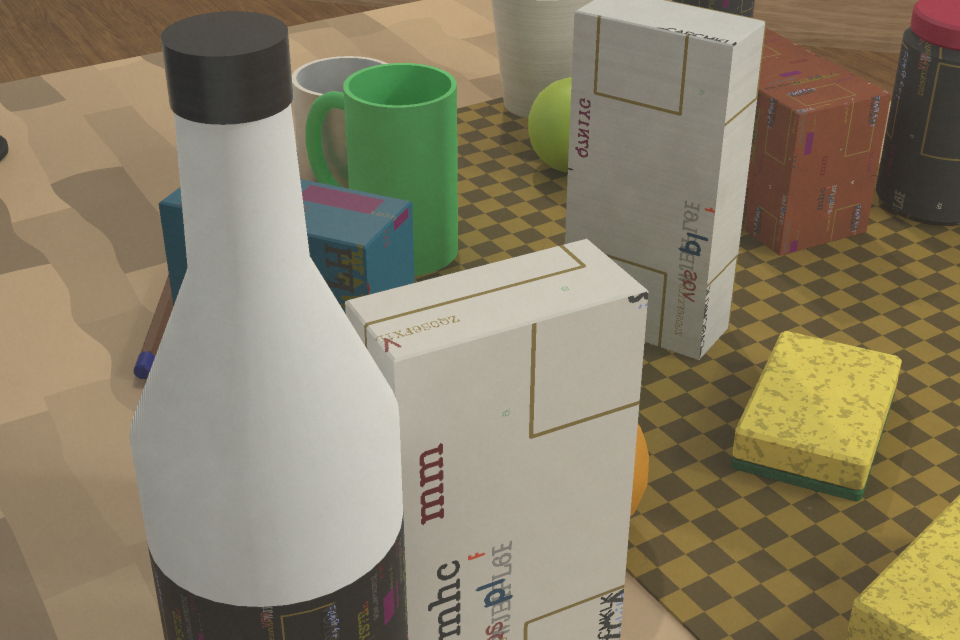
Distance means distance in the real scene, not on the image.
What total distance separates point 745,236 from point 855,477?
0.257 m

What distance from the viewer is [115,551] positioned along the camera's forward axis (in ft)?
1.985

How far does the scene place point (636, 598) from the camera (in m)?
0.580

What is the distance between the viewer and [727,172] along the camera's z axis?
678 mm

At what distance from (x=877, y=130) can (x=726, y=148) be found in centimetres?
18.9

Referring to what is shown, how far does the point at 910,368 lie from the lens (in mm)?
724

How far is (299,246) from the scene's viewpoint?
34.3cm

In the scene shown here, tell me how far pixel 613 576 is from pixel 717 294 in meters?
0.254

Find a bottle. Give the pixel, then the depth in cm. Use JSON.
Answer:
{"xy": [261, 381], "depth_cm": 34.3}

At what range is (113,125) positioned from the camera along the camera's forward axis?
992 millimetres

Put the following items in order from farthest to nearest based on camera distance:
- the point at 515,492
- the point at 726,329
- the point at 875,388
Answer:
the point at 726,329, the point at 875,388, the point at 515,492

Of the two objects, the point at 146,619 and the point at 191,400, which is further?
the point at 146,619

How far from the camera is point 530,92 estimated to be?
38.74 inches

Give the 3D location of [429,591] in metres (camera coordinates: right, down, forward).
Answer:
(-0.018, 0.094, 0.464)

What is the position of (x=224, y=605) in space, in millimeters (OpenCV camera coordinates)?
(-71, 79, 369)

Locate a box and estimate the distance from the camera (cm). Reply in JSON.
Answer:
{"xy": [664, 154], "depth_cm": 68.1}

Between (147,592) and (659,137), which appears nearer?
(147,592)

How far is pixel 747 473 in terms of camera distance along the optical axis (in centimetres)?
64.9

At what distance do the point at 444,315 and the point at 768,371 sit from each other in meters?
0.299
